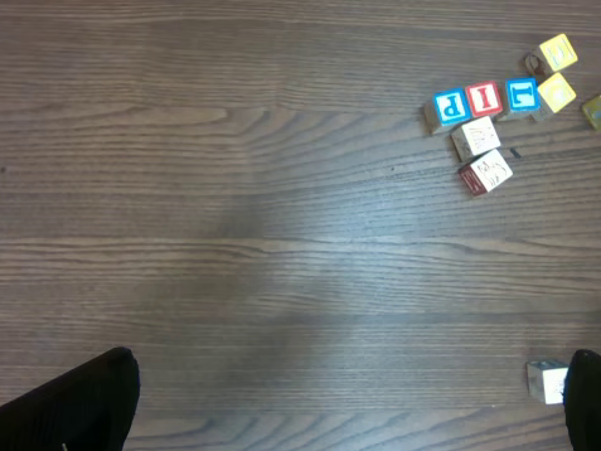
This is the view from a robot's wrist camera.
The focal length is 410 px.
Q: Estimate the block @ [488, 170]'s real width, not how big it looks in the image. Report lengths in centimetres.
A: 3.9 cm.
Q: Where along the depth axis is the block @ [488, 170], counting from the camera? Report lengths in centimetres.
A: 37.5 cm.
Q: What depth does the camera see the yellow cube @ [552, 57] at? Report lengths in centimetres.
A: 38.9 cm.
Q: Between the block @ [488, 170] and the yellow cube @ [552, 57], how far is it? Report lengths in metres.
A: 0.131 m.
